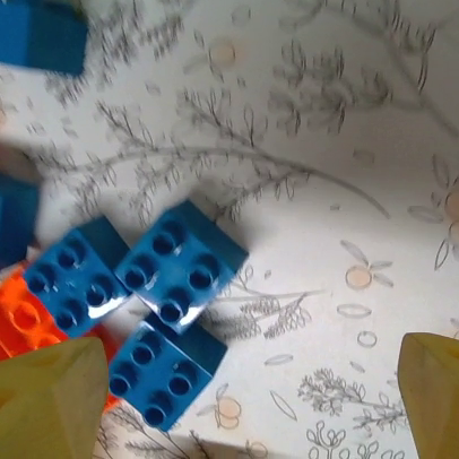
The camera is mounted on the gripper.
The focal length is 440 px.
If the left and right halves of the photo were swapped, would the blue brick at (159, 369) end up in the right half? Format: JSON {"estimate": "yes"}
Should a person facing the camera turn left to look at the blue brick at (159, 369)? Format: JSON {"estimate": "no"}
